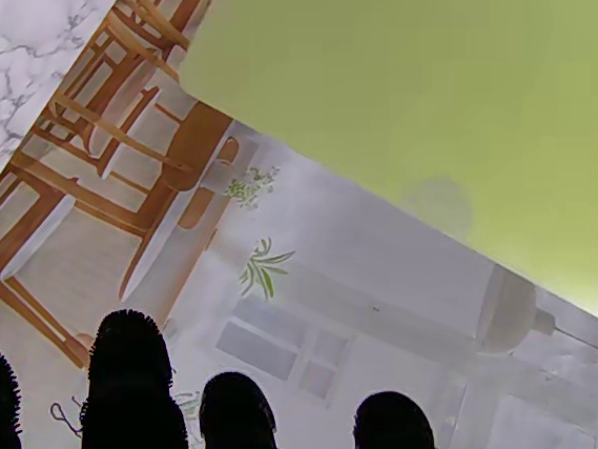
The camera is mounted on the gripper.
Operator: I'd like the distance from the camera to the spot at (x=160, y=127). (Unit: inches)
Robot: I'd say 29.7 inches.
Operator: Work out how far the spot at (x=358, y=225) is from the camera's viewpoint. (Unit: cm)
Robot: Roughly 77.5 centimetres from the viewpoint.
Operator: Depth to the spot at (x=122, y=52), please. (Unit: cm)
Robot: The depth is 75.3 centimetres.
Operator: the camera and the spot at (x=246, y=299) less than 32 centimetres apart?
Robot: no
